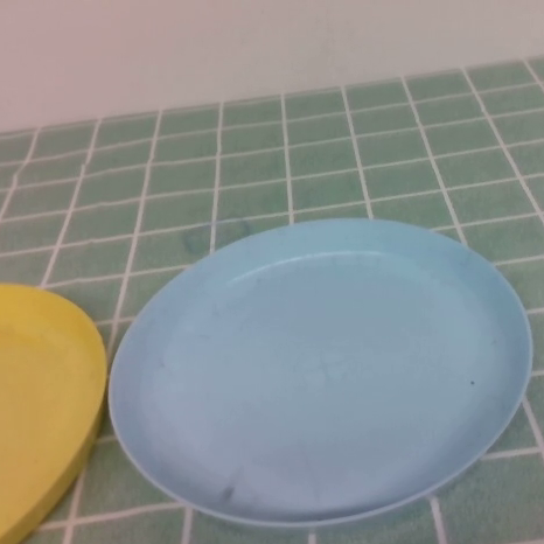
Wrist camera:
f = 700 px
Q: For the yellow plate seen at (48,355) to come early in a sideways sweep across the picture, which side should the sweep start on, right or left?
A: left
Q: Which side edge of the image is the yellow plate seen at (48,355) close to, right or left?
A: left
